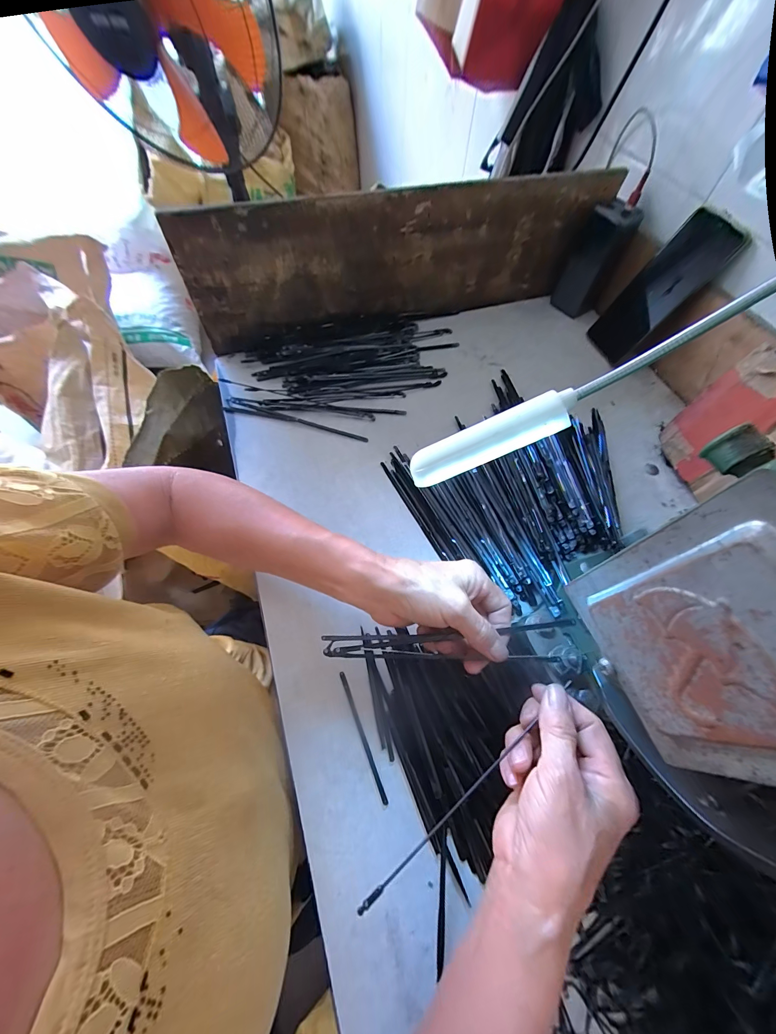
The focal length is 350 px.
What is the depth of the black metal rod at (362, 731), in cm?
28.8
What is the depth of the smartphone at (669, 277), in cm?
45.6
